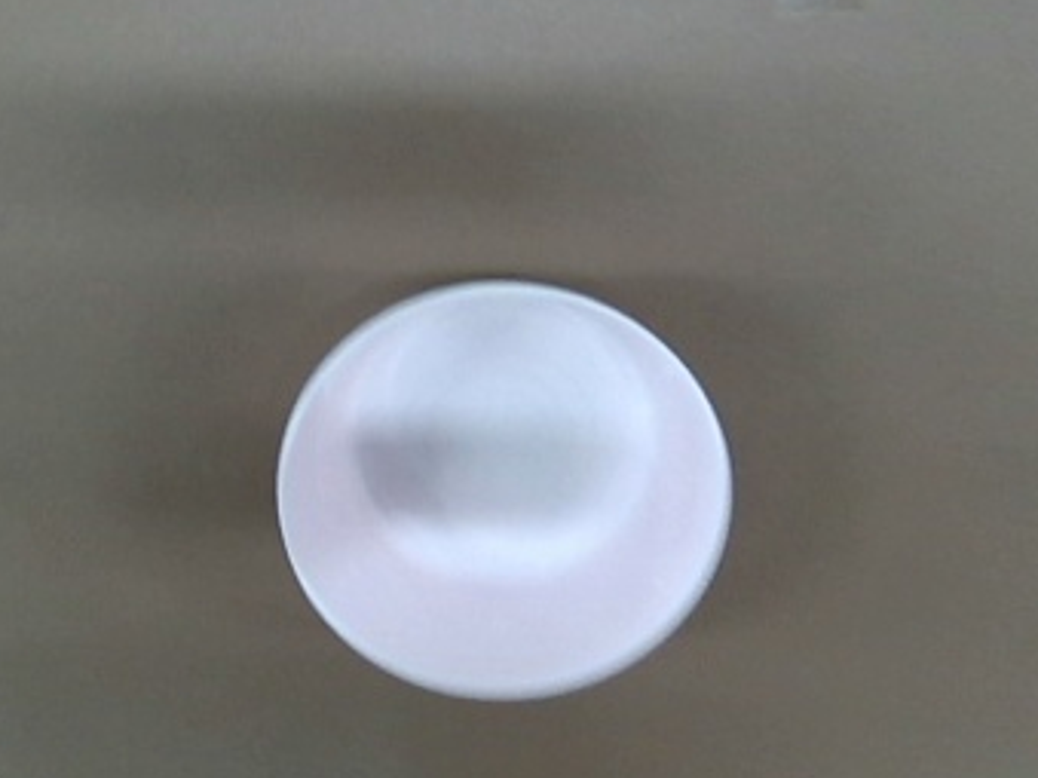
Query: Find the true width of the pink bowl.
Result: 12.6 cm
